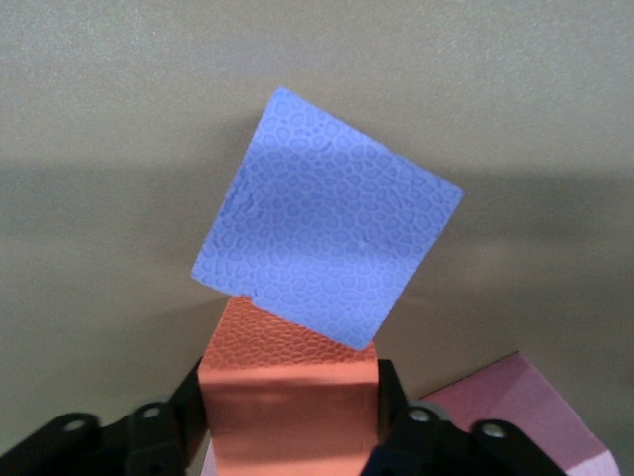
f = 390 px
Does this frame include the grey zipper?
no
Where in the image do you see an orange block, and how far from the camera (in centimeters)?
286,387, 12 cm
